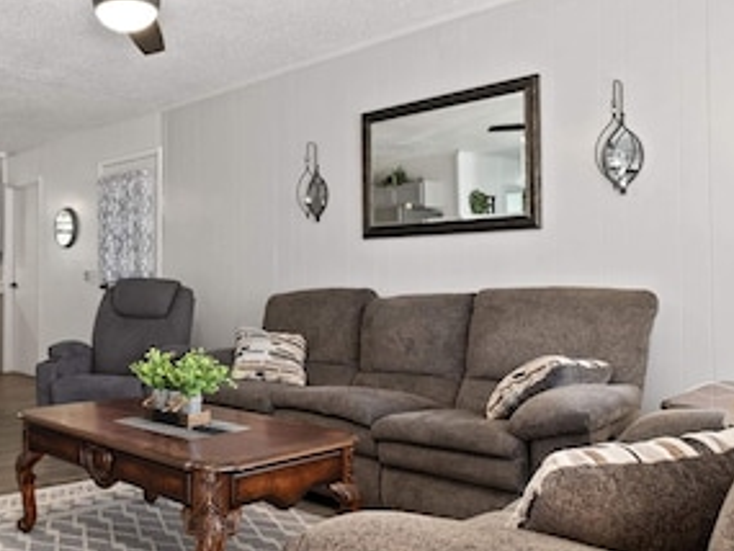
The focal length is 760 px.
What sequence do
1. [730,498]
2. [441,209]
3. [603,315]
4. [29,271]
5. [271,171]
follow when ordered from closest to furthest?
[730,498] → [603,315] → [441,209] → [271,171] → [29,271]

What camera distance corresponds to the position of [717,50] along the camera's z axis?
3.58 metres

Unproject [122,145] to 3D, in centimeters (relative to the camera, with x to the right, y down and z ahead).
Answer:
(-216, -115, 642)

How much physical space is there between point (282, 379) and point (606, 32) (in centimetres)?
230

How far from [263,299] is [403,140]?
1.50 m

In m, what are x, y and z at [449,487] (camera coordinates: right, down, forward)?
(0.30, 0.86, 3.24)

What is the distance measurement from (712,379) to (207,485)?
2279mm

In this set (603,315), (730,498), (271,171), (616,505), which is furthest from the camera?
(271,171)

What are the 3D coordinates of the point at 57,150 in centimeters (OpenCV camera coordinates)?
(-309, -126, 713)

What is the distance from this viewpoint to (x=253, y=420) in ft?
9.95

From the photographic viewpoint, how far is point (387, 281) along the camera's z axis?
15.1ft

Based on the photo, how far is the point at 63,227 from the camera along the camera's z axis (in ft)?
22.8

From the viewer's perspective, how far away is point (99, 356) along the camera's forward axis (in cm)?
494

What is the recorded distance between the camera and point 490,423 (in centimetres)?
322

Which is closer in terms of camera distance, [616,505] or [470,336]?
[616,505]

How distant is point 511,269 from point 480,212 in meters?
0.34

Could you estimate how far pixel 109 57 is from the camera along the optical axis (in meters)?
4.65

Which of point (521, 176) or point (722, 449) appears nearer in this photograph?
point (722, 449)

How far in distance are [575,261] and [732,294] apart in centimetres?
67

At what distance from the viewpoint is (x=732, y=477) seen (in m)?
1.22

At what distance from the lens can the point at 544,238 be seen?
407cm

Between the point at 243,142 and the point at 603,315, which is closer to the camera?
the point at 603,315

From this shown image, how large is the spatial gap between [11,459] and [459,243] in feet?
9.24
